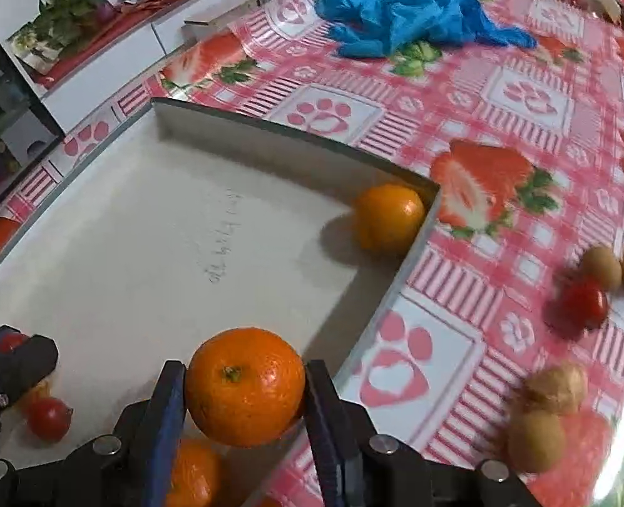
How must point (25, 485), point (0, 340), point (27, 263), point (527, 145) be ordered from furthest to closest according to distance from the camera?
1. point (527, 145)
2. point (27, 263)
3. point (0, 340)
4. point (25, 485)

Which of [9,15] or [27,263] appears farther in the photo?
[9,15]

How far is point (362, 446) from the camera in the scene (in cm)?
7.7

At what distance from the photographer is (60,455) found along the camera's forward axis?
0.477ft

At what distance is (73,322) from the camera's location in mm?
190

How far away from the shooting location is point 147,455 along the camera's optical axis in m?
0.065

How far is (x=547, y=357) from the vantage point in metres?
0.156

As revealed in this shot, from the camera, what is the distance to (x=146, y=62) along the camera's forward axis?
1.385m

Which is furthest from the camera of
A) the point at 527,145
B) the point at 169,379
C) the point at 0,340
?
the point at 527,145

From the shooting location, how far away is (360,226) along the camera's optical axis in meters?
0.179

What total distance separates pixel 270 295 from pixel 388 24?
0.887 ft

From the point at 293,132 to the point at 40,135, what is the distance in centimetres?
144.7

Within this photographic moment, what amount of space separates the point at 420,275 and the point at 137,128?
0.702ft

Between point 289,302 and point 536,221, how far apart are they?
0.151 meters

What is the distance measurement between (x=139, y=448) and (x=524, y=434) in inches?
5.47

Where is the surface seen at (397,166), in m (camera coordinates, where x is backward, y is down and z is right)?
(-0.182, -0.042, 0.042)

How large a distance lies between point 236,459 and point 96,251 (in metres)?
0.157

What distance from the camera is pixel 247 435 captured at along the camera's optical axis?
94mm

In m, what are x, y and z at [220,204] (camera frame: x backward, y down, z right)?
(-0.224, -0.029, -0.054)

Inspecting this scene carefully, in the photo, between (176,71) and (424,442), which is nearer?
(424,442)

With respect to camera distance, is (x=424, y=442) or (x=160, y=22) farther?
(x=160, y=22)

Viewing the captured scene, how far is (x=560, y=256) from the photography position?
0.184 meters

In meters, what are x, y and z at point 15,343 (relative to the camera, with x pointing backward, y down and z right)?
(-0.134, 0.041, -0.134)
